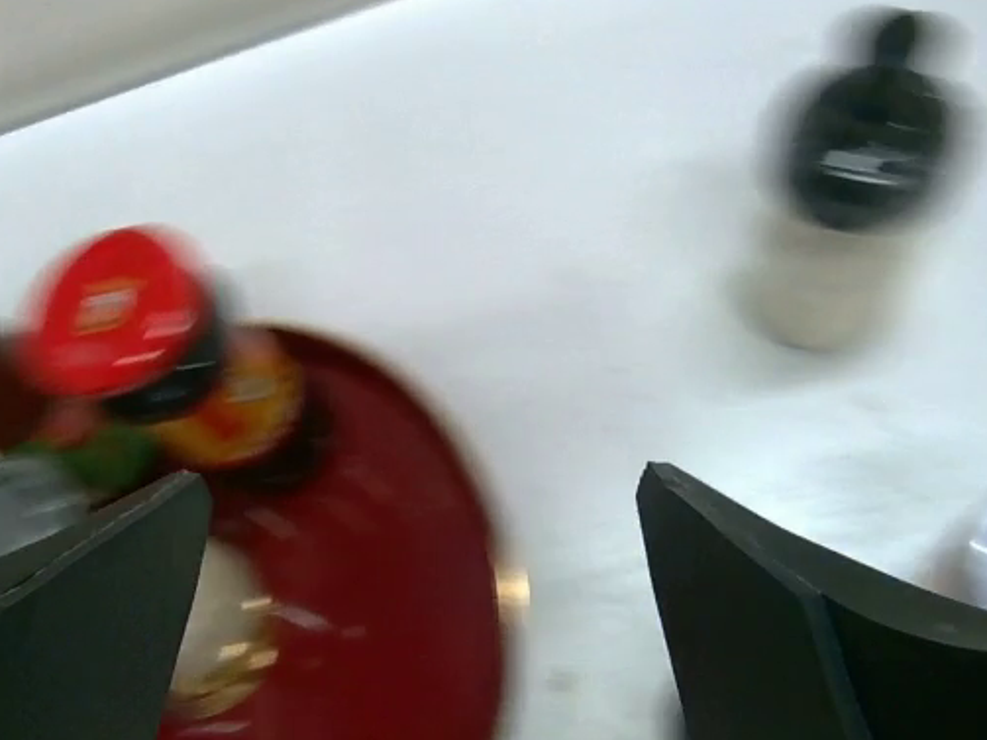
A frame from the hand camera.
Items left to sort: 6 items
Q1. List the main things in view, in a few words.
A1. Lidded containers, round tray, dark gripper fingers

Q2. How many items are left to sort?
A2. There are 6 items left to sort.

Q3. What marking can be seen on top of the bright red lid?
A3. A small orange-yellow patch

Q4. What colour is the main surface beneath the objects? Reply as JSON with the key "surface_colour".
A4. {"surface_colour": "white"}

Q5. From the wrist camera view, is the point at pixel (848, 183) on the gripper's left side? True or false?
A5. false

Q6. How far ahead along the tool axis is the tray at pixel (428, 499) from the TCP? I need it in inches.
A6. 4.2 inches

